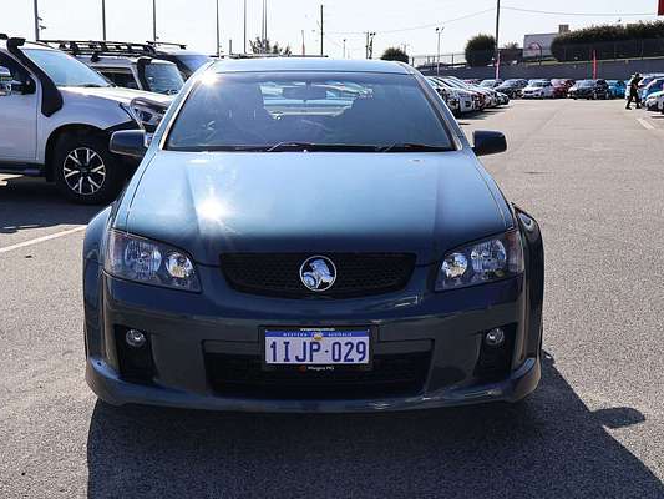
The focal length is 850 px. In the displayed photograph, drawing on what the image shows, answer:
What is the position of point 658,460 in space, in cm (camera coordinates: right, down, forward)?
(122, 79, 318)

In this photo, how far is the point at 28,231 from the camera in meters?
7.85

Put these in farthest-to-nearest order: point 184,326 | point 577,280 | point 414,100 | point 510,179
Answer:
point 510,179 → point 577,280 → point 414,100 → point 184,326

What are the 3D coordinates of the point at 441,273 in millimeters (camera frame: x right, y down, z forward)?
(394, 87, 3043)

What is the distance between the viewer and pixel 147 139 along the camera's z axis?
16.1 feet

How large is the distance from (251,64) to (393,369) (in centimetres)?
255

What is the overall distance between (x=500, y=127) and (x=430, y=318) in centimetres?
2231

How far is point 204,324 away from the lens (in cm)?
294

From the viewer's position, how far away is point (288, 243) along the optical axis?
3.02m

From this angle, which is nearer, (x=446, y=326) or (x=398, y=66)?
(x=446, y=326)

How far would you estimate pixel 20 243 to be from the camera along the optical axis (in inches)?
286

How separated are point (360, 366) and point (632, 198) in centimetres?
798

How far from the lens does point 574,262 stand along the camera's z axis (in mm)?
6582

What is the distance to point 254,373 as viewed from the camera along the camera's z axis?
303cm

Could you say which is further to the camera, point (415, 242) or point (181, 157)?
point (181, 157)

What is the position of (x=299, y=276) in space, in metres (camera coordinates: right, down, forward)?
(-0.11, 0.09, 2.99)

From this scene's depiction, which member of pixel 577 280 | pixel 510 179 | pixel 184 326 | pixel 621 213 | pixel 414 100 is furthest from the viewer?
pixel 510 179

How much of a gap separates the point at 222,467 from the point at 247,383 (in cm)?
33

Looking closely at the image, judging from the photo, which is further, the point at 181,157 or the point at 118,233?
the point at 181,157

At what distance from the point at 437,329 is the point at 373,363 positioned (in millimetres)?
257

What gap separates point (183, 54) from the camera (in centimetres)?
1693

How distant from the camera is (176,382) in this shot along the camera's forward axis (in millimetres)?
3026

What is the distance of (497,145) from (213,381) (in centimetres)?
236
